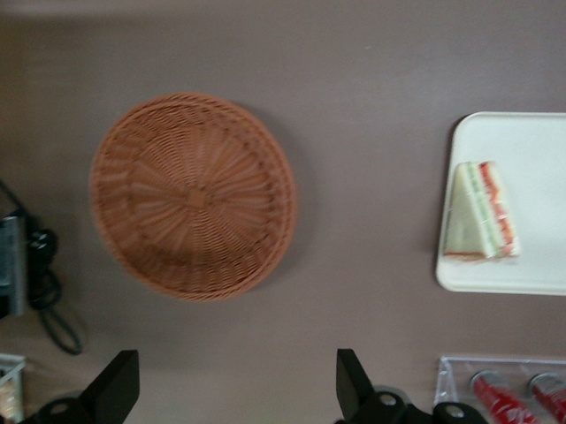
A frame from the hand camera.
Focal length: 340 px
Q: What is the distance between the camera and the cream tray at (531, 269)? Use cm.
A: Roughly 52.1cm.
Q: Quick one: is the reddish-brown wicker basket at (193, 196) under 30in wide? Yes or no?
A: yes
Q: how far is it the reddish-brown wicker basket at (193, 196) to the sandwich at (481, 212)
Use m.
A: Around 0.406m, point to point.
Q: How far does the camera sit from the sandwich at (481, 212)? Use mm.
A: Looks like 455mm.
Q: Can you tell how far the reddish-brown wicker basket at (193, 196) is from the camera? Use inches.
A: It's 20.4in away.
